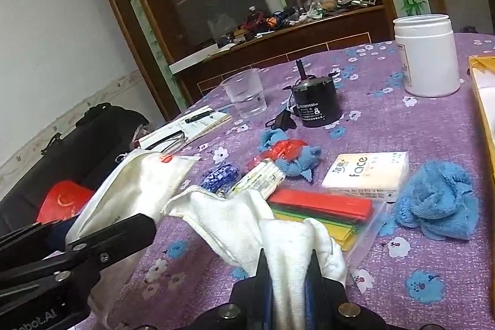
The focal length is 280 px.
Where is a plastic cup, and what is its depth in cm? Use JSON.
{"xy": [246, 94], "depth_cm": 46.5}
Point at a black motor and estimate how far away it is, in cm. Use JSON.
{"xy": [316, 103], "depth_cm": 33.8}
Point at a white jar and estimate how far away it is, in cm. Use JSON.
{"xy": [428, 56], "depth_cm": 28.9}
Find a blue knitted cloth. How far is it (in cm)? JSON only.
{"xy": [440, 204], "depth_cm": 14.3}
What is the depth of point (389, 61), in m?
0.501
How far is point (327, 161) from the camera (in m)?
0.280
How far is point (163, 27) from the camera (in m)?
1.348
